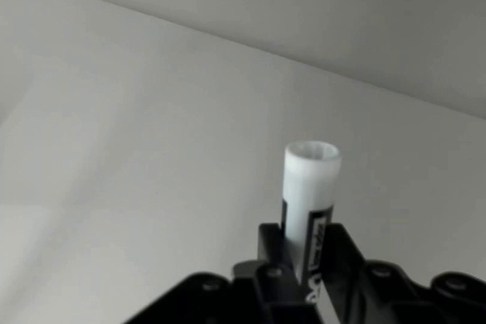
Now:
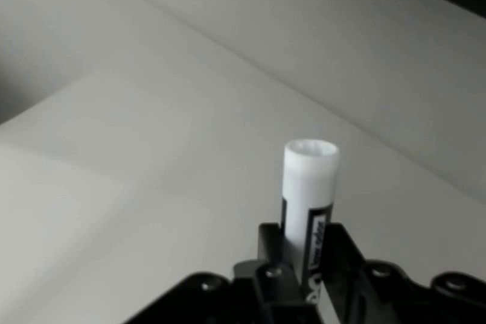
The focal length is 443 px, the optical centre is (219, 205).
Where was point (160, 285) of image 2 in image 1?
hidden
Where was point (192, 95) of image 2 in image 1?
[134, 88]
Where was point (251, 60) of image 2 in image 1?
[186, 25]
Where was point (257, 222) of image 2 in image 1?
[229, 210]
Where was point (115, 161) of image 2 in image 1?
[73, 189]
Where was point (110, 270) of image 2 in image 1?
[97, 307]
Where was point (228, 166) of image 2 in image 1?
[187, 157]
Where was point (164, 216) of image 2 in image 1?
[136, 233]
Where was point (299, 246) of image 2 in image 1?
moved
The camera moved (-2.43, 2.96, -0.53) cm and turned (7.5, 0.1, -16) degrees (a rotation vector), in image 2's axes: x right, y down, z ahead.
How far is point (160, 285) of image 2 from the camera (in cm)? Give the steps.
Same point in image 1: hidden, so can't triangulate
Depth by eye ~ 22.9 cm
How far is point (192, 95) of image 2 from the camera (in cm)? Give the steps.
Same point in image 1: (134, 88)
Lens distortion: small
Corrected for the turn = (134, 88) rotated by (-7.5, -0.1, 16) degrees = (162, 129)
Parallax in y = 129 - 95 = 34 px
Pixels from centre = 129 - 205 = -76 px
Depth = (focal length * move down - pixels from centre * move ahead) / parallax = (443 * 2.96 - (-76) * (-0.53)) / 34 = (1311.28 - 40.28) / 34 = 1271 / 34 = 37.4 cm
